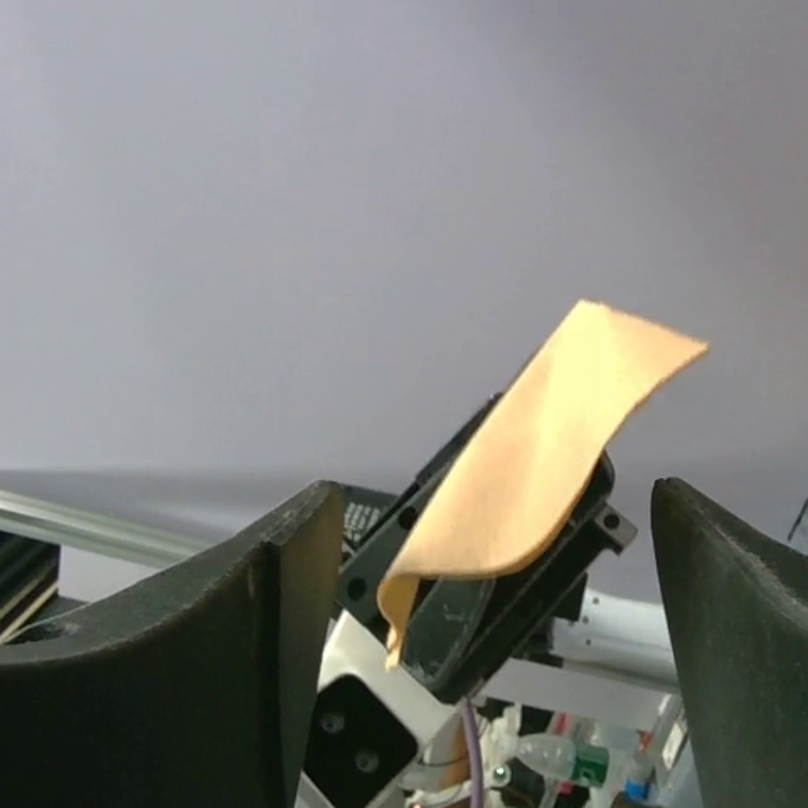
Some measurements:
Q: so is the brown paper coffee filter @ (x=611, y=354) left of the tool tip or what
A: no
